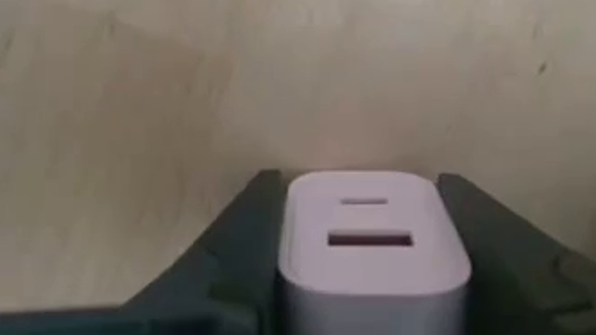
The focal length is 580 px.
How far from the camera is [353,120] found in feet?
0.346

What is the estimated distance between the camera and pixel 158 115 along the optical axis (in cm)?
9.9

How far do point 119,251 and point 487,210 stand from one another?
2.51 inches

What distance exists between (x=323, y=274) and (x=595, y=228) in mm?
78

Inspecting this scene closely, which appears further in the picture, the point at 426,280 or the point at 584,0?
the point at 584,0

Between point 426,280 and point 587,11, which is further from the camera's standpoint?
point 587,11

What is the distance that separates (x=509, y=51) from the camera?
0.348ft

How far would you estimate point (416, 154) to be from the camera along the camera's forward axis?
11.0cm

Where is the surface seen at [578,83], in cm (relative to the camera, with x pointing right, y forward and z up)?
(5.4, 11.1, 1.6)

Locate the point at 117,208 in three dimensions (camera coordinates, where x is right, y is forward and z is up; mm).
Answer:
(-32, 103, -7)

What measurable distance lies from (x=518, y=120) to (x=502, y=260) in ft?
0.153

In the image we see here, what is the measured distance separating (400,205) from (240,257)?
0.030 m

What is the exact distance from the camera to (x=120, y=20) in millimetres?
92

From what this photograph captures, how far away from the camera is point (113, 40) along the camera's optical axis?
0.305 ft

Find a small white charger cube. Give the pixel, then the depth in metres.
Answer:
[369,266], 0.076 metres

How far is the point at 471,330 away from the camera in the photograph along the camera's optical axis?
75mm

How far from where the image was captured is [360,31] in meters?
0.100
